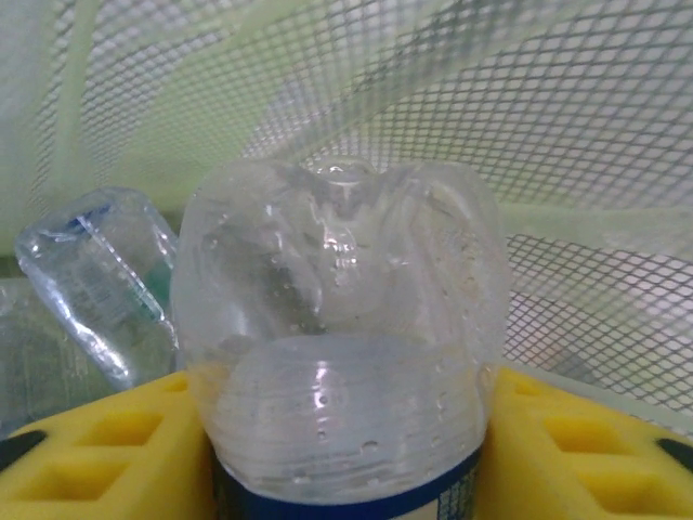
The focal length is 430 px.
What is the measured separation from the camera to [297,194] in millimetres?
95

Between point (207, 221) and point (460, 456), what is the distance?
0.220ft

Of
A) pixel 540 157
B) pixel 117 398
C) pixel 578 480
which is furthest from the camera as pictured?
pixel 540 157

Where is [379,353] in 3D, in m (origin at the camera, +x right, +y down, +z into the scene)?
(0.005, 0.014, 0.062)

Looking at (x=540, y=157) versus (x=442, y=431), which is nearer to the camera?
(x=442, y=431)

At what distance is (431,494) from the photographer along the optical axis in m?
0.059

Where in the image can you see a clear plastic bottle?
(341,359)

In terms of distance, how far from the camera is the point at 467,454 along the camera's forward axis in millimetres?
64

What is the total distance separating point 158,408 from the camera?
0.237 feet

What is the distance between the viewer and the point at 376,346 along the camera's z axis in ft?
0.205

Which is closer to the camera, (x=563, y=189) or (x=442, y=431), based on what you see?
(x=442, y=431)

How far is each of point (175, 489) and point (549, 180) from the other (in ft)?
0.320

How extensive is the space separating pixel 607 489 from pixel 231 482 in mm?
53

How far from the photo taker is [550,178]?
99mm

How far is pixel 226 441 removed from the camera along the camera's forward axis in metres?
0.061

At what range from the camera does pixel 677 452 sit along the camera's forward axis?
0.060 meters

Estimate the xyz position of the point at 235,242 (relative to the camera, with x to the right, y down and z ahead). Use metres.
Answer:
(-0.024, -0.003, 0.091)
